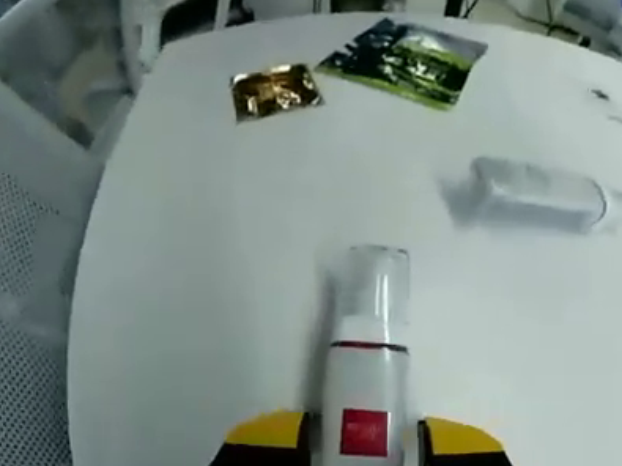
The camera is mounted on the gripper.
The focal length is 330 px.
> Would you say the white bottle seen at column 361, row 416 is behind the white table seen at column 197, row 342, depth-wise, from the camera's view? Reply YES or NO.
NO.
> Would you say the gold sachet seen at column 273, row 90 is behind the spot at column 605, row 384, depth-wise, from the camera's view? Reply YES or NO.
YES.
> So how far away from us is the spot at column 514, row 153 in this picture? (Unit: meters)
0.190
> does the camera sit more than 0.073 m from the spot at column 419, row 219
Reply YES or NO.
YES.
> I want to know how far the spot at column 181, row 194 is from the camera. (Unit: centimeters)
18.5
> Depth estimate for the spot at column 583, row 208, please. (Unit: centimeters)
13.4
